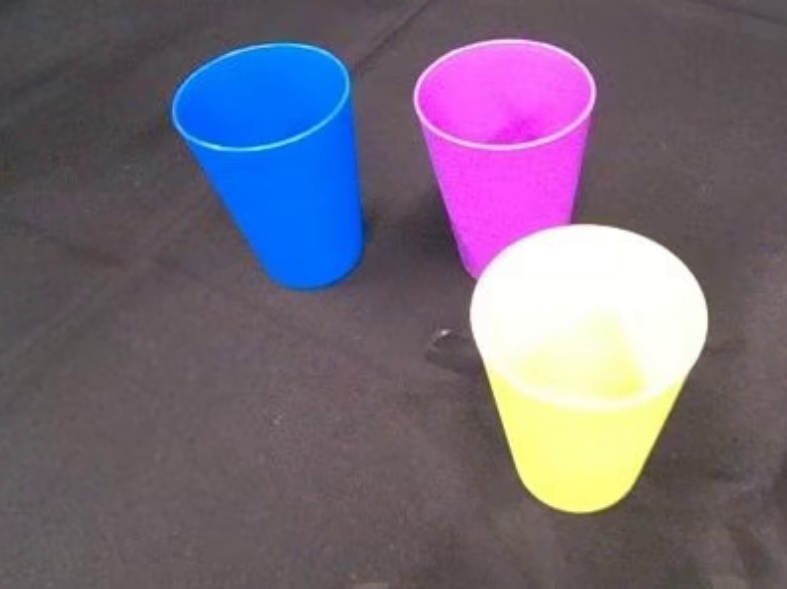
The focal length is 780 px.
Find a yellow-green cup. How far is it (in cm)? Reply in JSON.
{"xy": [585, 312], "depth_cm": 25.0}
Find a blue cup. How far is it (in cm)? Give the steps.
Location: (264, 121)
Edge pixels: (232, 51), (359, 257)
Size in pixels = √((359 − 232)² + (257 − 51)²) = 242 px
True size ≈ 9.2 cm
Distance = focal length × true size ÷ size in pixels = 780 × 9.2 ÷ 242 = 29.7 cm
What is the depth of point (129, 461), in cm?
28.4
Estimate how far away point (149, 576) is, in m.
0.258
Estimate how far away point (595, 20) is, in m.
0.444
